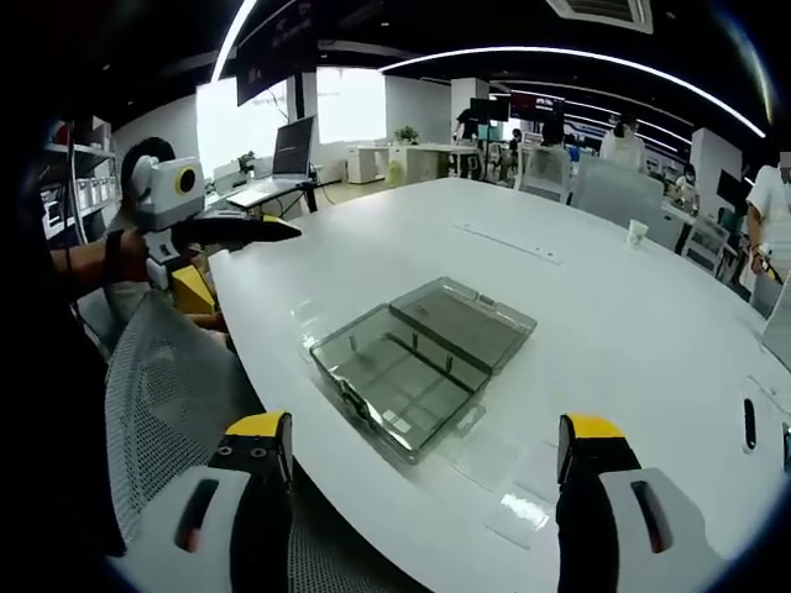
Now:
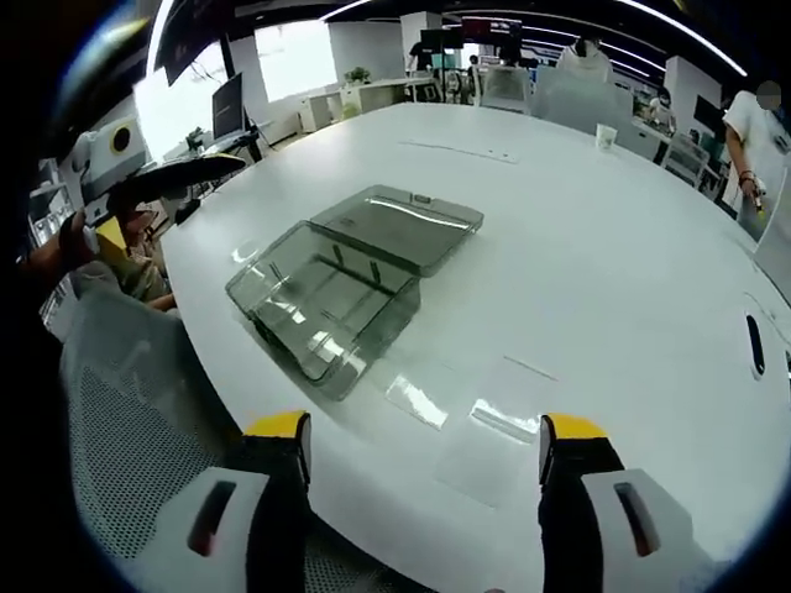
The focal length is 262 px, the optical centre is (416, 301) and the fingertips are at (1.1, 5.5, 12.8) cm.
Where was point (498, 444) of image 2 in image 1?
[534, 505]
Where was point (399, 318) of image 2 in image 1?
[472, 407]
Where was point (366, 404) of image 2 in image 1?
[435, 469]
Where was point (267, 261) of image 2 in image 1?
[348, 333]
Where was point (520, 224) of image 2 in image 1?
[564, 328]
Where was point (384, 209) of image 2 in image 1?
[453, 303]
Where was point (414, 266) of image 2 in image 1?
[487, 367]
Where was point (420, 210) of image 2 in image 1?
[485, 310]
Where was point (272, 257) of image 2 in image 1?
[353, 331]
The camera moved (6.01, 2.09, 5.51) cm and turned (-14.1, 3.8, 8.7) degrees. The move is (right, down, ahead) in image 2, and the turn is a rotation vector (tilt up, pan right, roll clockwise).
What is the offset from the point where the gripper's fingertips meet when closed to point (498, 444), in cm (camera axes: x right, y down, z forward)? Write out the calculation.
Same point in image 1: (534, 505)
Lens distortion: too large to triangulate
Depth ≈ 15.6 cm
Right of the camera ≈ 5.7 cm
Down from the camera ≈ 10.0 cm
From the fingertips = (right, down, depth) - fingertips = (5.7, 10.0, 15.6) - (1.1, 5.5, 12.8) = (4.6, 4.5, 2.8) cm
Is that point where the fingertips would close? no
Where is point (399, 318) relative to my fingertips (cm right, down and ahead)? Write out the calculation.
Same point in image 1: (472, 407)
Lens distortion: small
With the camera's turn undone = (472, 407) rotated by (14.1, -3.8, -8.7) degrees = (461, 329)
Disparity in x = 461 - 399 = 62 px
Pixels from centre = 461 - 416 = 45 px
Depth = (focal length * move right - pixels from centre * move ahead) / disparity = (262 * 6.01 - 45 * 5.51) / 62 = (1574.62 - 247.95) / 62 = 1326.67 / 62 = 21.4 cm
Right of the camera = (x - centre x) * depth / focal length = (399 - 416) * 21.4 / 262 = -1.4 cm
Down from the camera = (y - centre y) * depth / focal length = (318 - 301) * 21.4 / 262 = 1.4 cm
From the fingertips = (right, down, depth) - fingertips = (-1.4, 1.4, 21.4) - (1.1, 5.5, 12.8) = (-2.5, -4.1, 8.6) cm
Is that point where the fingertips would close? no
